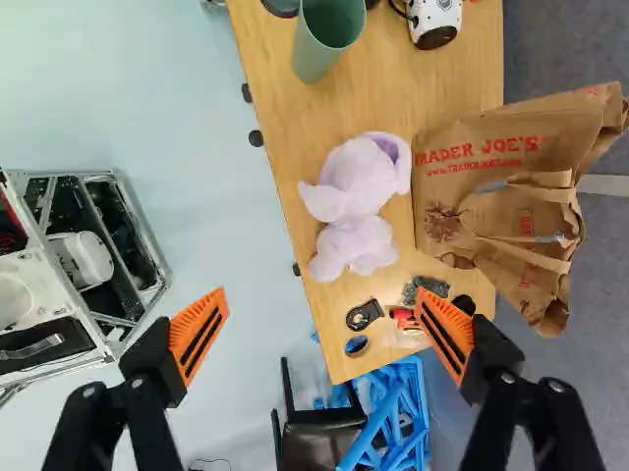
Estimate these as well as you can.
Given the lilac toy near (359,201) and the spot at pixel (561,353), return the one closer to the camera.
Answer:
lilac toy near (359,201)
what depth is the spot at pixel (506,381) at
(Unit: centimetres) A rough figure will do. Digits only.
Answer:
8
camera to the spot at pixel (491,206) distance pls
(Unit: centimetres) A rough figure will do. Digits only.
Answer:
44
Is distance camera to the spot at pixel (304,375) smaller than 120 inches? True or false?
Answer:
True.
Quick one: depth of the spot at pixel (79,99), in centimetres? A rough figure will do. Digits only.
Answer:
83
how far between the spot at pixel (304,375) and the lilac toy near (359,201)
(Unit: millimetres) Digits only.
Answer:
1420
